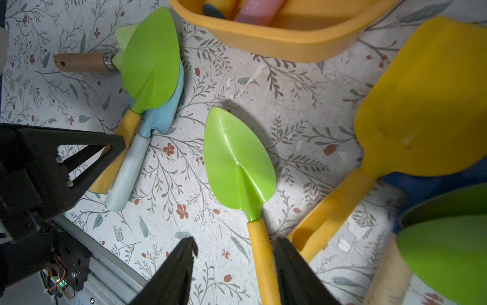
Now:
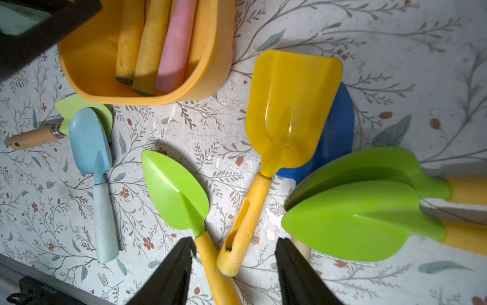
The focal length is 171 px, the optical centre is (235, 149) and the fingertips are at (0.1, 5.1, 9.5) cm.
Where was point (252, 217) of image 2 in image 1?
[339, 220]
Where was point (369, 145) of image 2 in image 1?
out of view
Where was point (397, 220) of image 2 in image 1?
out of view
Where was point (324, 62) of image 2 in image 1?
out of view
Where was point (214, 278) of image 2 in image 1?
[268, 274]
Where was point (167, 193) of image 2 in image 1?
[224, 163]
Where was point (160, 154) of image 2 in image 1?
[233, 116]
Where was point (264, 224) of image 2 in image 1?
[340, 231]
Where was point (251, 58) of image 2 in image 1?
[388, 29]
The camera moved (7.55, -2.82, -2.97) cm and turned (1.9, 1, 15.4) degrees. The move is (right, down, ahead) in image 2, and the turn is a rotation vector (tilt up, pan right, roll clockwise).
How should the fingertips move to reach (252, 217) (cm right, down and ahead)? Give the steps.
Same point in image 1: (339, 220)
Lens distortion: small
With the camera's turn undone = (339, 220) rotated by (-1.9, -1, -15.4) degrees = (352, 196)
Parallax in x = 352 - 252 = 100 px
Pixels from centre = 352 - 235 = 117 px
Depth = (focal length * move right - pixels from centre * move ahead) / parallax = (171 * 7.55 - 117 * (-2.97)) / 100 = (1291.05 - (-347.49)) / 100 = 1638.54 / 100 = 16.4 cm
Right of the camera ≈ 1.6 cm
Down from the camera ≈ 6.1 cm
From the fingertips = (right, down, depth) - fingertips = (1.6, 6.1, 16.4) - (0.1, 5.1, 9.5) = (1.5, 1.0, 6.9) cm
Between the fingers? no
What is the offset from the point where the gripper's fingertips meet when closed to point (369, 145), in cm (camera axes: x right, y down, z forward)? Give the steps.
Same point in image 1: out of view, so can't triangulate
Depth ≈ 14.5 cm
Right of the camera = (x - centre x) * depth / focal length = (369 - 235) * 14.5 / 171 = 11.4 cm
Down from the camera = (y - centre y) * depth / focal length = (145 - 149) * 14.5 / 171 = -0.3 cm
From the fingertips = (right, down, depth) - fingertips = (11.4, -0.3, 14.5) - (0.1, 5.1, 9.5) = (11.3, -5.4, 5.0) cm
Between the fingers? no
